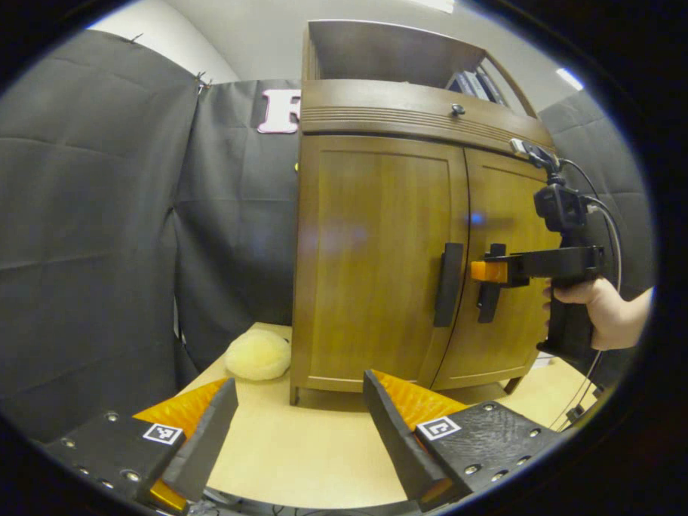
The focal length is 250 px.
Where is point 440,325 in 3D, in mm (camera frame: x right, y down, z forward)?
(167, 126, 372)

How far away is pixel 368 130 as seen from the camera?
0.372 meters

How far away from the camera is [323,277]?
1.338ft

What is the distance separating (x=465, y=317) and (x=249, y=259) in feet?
2.630

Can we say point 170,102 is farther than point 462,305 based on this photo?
Yes

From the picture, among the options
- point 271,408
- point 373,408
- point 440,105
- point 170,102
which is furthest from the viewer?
point 170,102

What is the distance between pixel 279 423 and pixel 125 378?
61.4cm

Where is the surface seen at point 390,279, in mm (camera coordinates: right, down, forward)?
(80, 41, 404)

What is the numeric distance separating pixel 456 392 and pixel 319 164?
0.724 m

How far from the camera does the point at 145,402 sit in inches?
20.29

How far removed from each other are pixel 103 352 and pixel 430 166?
105.9 centimetres

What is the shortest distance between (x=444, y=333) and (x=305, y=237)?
0.327 meters

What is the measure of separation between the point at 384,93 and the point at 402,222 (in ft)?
0.969

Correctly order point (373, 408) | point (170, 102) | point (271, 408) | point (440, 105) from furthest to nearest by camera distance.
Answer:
1. point (170, 102)
2. point (271, 408)
3. point (440, 105)
4. point (373, 408)

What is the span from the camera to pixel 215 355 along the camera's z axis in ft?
3.050

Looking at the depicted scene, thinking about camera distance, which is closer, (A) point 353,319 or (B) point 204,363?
(A) point 353,319

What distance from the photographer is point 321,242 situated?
40.1 cm

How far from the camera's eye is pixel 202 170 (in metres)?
0.845

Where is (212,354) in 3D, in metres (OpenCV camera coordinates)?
(-0.595, 0.524, 0.926)

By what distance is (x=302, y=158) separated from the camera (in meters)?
0.382

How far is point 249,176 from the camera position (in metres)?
0.906

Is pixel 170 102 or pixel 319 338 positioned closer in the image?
pixel 319 338

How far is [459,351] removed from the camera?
413 millimetres
